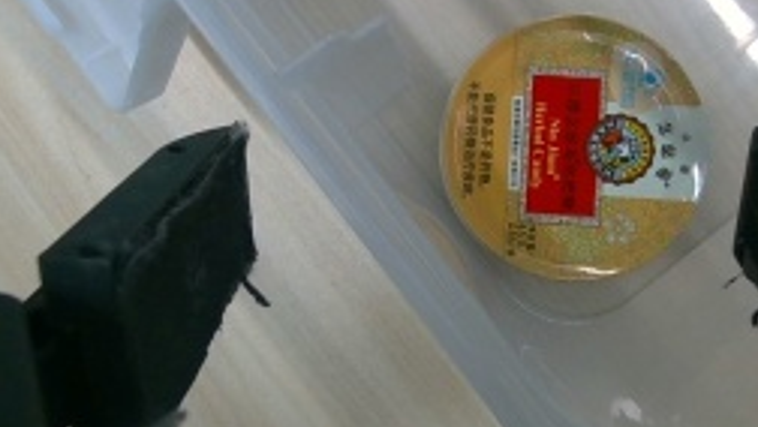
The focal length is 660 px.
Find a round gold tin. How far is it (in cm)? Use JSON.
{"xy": [576, 148], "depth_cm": 17.1}
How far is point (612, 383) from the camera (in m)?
0.193
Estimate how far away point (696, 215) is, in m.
0.195
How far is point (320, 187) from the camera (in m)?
0.196
